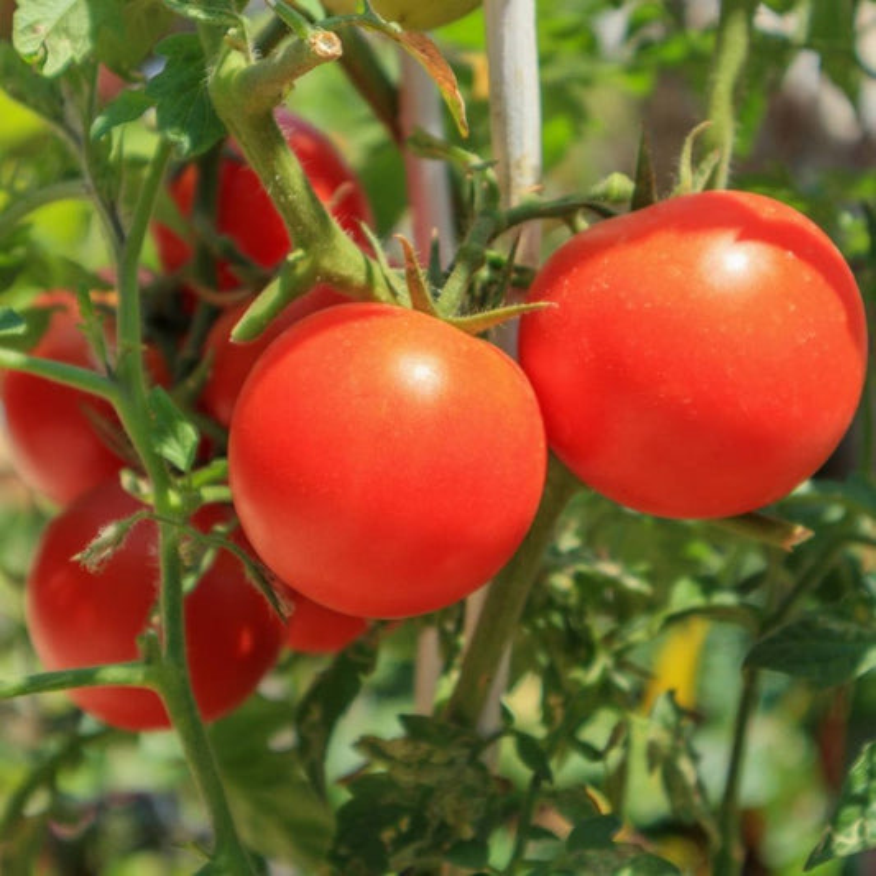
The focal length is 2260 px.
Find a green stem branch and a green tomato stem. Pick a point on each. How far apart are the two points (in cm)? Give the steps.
Green stem branch: pixel (166, 543), depth: about 48.6 cm
Green tomato stem: pixel (283, 170), depth: about 44.8 cm
Gap in the image plane: about 8.1 cm
Depth gap = 48.6 - 44.8 = 3.8 cm
Straight-line distance = sqrt(gap in the image plane^2 + depth gap^2) = sqrt(8.1^2 + 3.8^2) = 8.9 cm
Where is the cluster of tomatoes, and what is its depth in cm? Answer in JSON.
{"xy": [444, 424], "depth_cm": 45.1}
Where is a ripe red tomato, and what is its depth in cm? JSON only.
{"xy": [697, 352], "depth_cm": 45.7}
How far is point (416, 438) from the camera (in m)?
0.450
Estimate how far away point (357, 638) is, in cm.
58.9
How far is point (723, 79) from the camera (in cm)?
52.5
